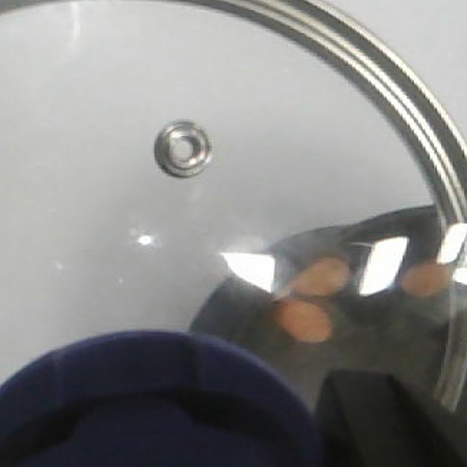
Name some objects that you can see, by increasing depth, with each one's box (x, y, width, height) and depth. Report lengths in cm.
1. orange food piece: [289, 256, 62, 41]; 27.0 cm
2. orange food piece: [275, 299, 59, 45]; 27.5 cm

